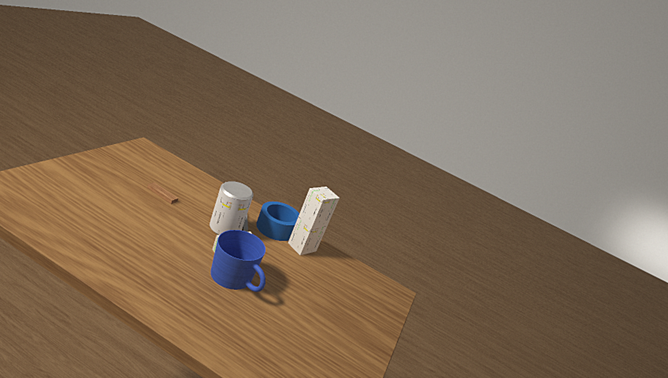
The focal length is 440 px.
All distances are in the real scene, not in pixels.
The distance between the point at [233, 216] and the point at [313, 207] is 18.0 centimetres.
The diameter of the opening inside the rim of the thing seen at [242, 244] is 9.3 centimetres.
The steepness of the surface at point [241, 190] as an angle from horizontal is 0°.
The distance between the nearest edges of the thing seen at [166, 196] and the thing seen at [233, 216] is 10.0 centimetres.
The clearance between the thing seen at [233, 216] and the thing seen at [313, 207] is 11.6 centimetres.
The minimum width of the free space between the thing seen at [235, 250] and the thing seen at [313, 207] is 14.7 centimetres.
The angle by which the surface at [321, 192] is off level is 1°.
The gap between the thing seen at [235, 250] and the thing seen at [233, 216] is 7.5 centimetres.
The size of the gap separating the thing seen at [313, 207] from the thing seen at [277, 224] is 0.8 centimetres.
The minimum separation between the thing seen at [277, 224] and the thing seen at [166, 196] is 19.4 centimetres.
